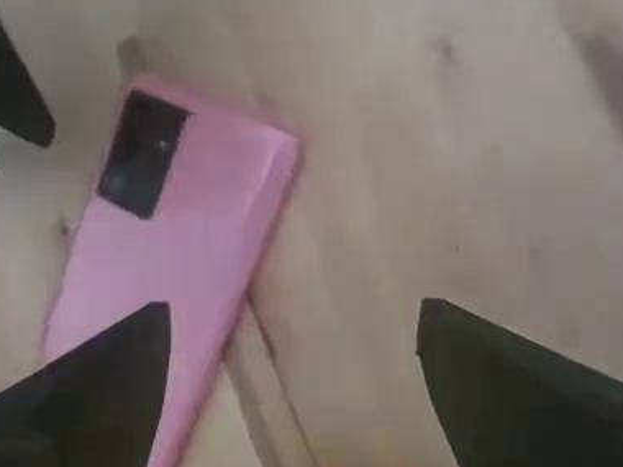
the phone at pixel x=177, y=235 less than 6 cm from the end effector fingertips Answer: no
